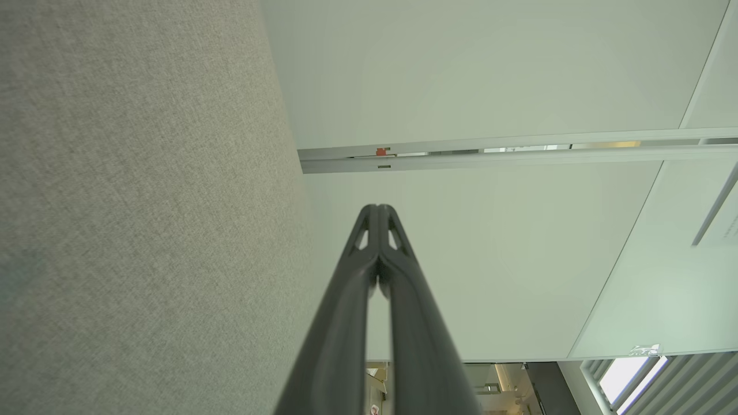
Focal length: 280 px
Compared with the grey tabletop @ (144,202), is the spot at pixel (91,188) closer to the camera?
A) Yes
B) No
A
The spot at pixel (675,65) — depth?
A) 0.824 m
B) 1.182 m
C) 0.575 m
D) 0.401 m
C
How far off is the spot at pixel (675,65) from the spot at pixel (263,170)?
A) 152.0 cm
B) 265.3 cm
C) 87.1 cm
C
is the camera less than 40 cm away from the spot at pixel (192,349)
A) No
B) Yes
B
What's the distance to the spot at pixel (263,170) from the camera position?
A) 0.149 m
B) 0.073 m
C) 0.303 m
C
